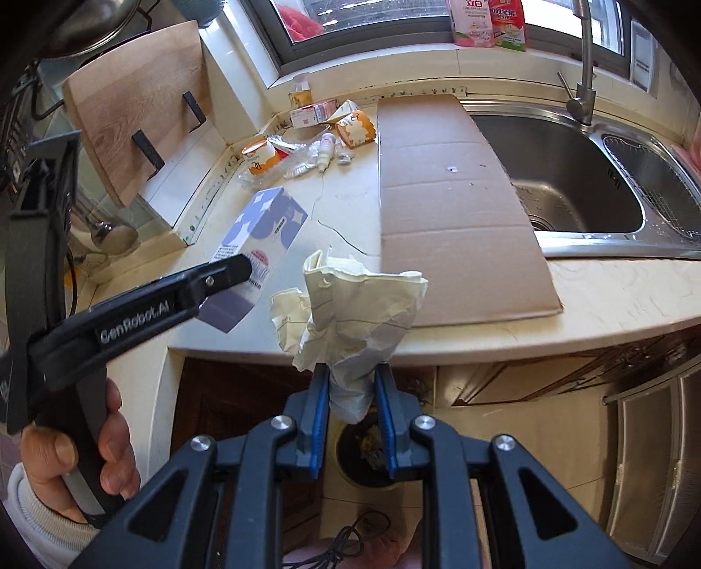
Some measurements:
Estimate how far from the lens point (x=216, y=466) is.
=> That's 2.4 in.
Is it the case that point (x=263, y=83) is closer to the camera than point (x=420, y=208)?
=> no
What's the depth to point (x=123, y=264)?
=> It's about 17.5 in away.
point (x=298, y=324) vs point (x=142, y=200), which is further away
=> Point (x=142, y=200) is farther.
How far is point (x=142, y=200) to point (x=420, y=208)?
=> It comes to 16.4 in.
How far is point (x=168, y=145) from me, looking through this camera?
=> Maybe 12.2 in.
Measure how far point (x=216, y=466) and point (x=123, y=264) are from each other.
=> roughly 24.8 in
